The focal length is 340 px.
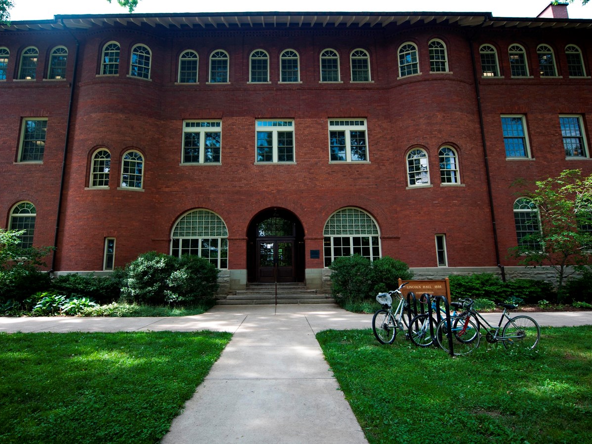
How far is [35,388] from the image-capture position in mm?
3795

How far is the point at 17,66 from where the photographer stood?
1575 centimetres

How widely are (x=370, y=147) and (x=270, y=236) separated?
6.34 m

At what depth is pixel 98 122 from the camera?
14.6 m

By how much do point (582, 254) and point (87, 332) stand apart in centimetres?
1643

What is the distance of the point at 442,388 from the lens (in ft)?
13.4

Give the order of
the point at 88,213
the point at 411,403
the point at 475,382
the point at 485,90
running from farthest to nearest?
the point at 485,90
the point at 88,213
the point at 475,382
the point at 411,403

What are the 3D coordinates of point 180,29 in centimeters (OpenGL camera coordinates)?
(-571, 943, -1614)

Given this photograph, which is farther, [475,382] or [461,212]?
[461,212]

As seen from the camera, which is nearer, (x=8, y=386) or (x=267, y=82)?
(x=8, y=386)

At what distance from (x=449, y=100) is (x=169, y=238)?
46.2 ft

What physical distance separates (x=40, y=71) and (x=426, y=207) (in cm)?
1940

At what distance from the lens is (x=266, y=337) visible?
7.10 meters

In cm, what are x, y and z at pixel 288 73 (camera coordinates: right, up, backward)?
(-42, 736, -1665)

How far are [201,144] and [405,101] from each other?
32.0ft

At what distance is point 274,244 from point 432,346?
1095cm

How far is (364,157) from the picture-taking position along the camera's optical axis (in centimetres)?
1601

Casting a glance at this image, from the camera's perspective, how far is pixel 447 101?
1557cm

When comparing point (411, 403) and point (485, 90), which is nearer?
point (411, 403)

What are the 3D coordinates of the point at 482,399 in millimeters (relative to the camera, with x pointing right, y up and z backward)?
(2017, -1932, -3777)

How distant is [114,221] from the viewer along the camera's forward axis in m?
14.0

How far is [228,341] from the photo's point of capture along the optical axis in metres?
6.69

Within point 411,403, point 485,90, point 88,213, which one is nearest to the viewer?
point 411,403
